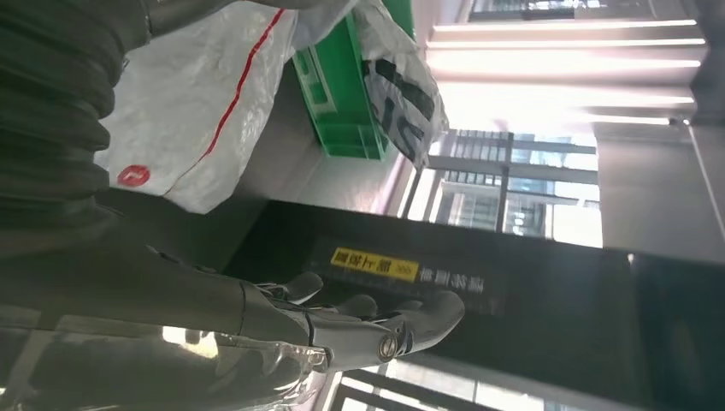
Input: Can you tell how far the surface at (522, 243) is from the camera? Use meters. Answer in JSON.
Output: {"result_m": 0.340}
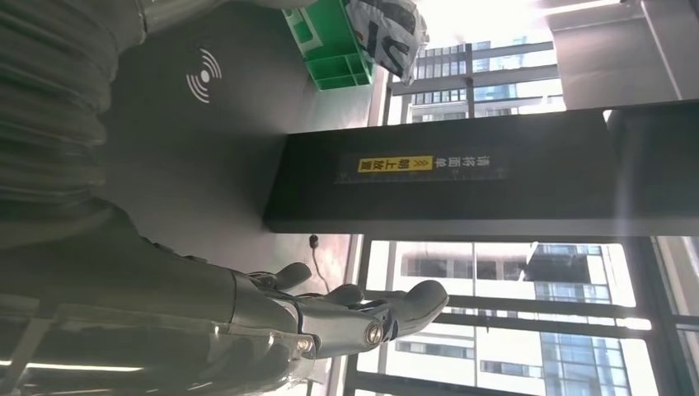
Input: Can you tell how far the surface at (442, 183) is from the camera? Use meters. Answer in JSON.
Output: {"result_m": 0.381}
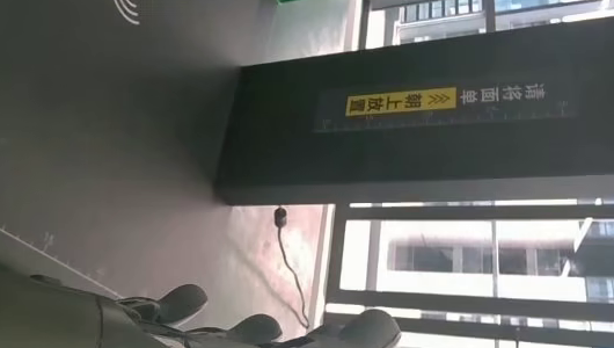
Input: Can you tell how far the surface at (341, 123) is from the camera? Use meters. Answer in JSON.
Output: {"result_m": 0.419}
